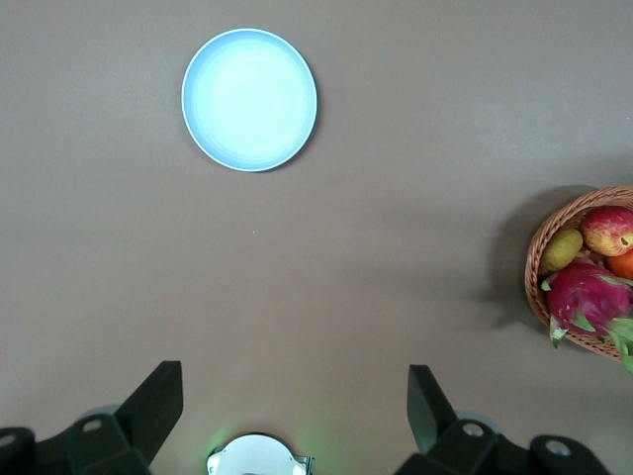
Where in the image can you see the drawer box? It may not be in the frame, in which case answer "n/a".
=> n/a
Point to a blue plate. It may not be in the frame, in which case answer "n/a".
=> x=248, y=100
